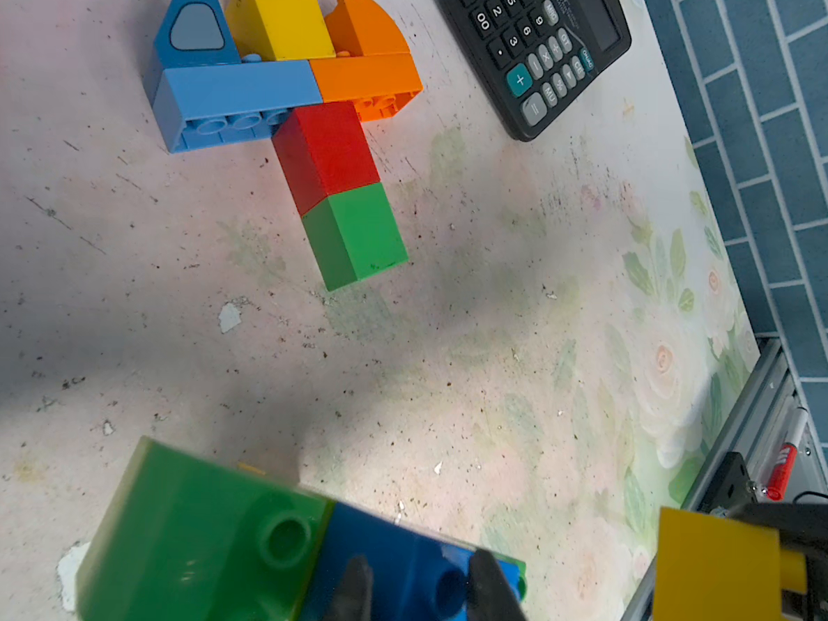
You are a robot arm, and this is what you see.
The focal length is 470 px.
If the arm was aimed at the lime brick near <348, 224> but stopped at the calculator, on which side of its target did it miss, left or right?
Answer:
Right.
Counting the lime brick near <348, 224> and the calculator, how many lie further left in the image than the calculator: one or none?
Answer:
One.
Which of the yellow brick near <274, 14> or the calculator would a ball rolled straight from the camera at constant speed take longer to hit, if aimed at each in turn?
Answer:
The calculator.
